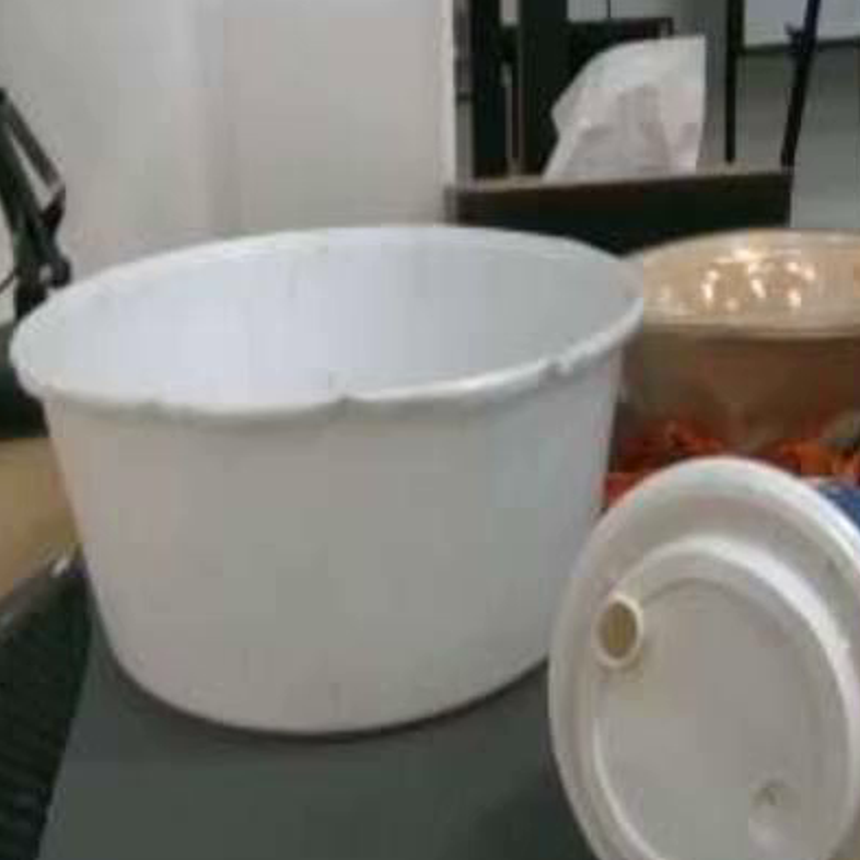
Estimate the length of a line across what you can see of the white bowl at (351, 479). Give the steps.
Physical size ≈ 17.3 cm
Opposite edges: (68, 493), (602, 468)
Size in the image = √((602 − 68)² + (493 − 468)²) = 535 px
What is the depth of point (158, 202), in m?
0.802
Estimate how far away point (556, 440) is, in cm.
33.0
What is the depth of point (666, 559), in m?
0.235
